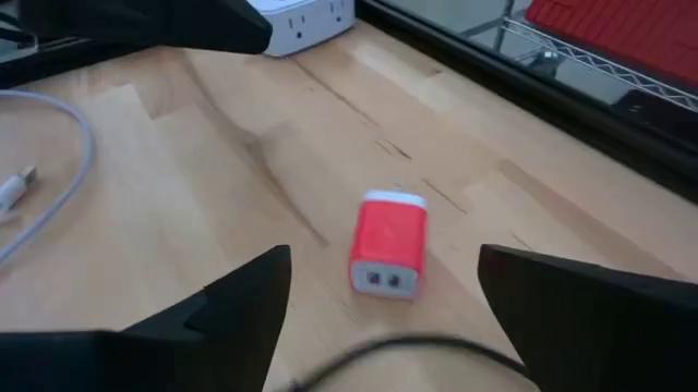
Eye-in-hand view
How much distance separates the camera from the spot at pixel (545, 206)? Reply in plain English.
Its depth is about 19.9 cm.

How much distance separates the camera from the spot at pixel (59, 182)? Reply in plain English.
Its depth is about 22.4 cm.

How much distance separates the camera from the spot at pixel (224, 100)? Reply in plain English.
Its depth is about 27.7 cm.

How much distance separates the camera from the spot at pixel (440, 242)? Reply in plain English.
Its depth is about 18.5 cm.

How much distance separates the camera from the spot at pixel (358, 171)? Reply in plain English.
Its depth is about 22.2 cm.

